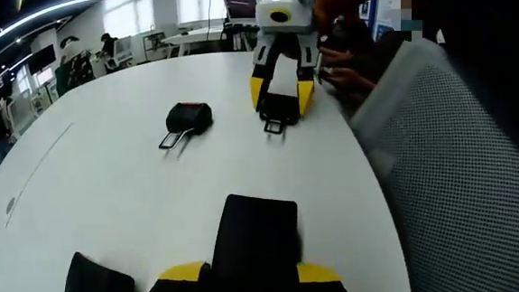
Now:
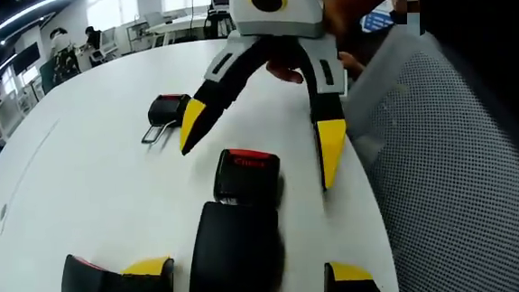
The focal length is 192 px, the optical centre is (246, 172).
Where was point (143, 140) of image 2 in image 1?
[161, 146]
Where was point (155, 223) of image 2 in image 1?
[171, 227]
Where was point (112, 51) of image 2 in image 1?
[126, 59]
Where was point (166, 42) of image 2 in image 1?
[181, 53]
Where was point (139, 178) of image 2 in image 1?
[156, 182]
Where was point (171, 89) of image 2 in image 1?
[188, 97]
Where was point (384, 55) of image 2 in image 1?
[395, 70]
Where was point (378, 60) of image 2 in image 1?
[390, 74]
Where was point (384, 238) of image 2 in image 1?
[395, 248]
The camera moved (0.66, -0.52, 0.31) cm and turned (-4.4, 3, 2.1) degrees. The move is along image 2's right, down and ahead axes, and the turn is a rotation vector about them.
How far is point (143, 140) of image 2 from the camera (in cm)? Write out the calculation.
In image 1: (161, 146)
Lens distortion: too large to triangulate
Estimated depth ≈ 18.1 cm
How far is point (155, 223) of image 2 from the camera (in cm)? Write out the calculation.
In image 1: (171, 227)
Lens distortion: too large to triangulate
Estimated depth ≈ 13.6 cm
